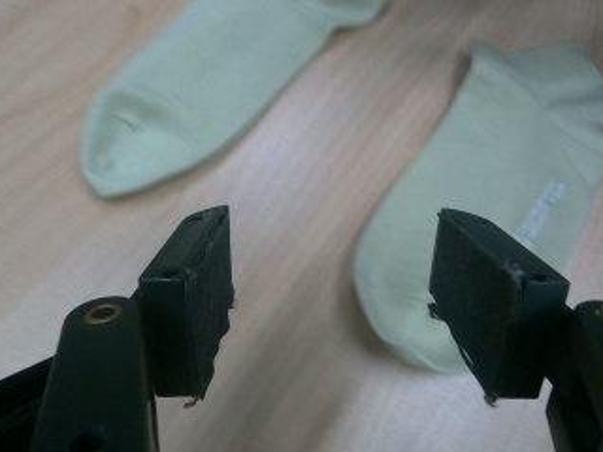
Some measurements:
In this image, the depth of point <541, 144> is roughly 200 mm.
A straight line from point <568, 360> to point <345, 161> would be 136 mm long.
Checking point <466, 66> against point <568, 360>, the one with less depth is point <568, 360>.
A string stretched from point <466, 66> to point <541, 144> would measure 56 mm.
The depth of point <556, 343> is 74 mm.
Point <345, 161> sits 192 mm from the camera.
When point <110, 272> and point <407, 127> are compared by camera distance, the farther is point <407, 127>.
